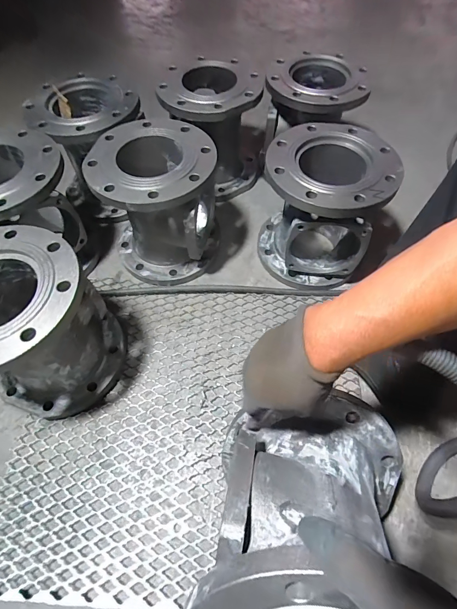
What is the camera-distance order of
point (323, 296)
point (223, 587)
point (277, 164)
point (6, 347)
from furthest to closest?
point (323, 296), point (277, 164), point (6, 347), point (223, 587)

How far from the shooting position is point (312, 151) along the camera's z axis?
2.163ft

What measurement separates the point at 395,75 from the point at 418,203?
616 mm

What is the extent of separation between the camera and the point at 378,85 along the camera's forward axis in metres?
1.145

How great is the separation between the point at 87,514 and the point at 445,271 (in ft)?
1.991

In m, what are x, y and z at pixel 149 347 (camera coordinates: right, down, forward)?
(-0.164, 0.090, 0.702)

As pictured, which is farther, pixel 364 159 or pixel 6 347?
pixel 364 159

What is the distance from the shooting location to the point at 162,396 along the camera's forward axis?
64.7 centimetres

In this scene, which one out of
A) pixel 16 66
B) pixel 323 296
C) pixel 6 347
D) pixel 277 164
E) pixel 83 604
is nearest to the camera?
pixel 6 347

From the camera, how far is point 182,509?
0.548 metres

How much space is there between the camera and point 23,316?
454 mm

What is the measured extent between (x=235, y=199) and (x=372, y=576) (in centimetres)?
85.8

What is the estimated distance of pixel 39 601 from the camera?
0.481 m

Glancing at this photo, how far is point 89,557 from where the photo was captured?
0.512 meters

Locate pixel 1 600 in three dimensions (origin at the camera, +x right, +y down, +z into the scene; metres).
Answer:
(-0.323, 0.420, 0.481)

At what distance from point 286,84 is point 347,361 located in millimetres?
722

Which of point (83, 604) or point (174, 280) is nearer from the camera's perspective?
point (83, 604)

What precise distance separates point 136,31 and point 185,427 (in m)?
1.731

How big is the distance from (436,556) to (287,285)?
0.529 m

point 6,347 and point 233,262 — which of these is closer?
point 6,347

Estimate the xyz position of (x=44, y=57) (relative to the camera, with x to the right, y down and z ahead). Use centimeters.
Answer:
(-85.4, -114.5, 156.8)

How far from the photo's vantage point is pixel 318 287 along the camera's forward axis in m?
0.755

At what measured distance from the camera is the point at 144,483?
57.0cm
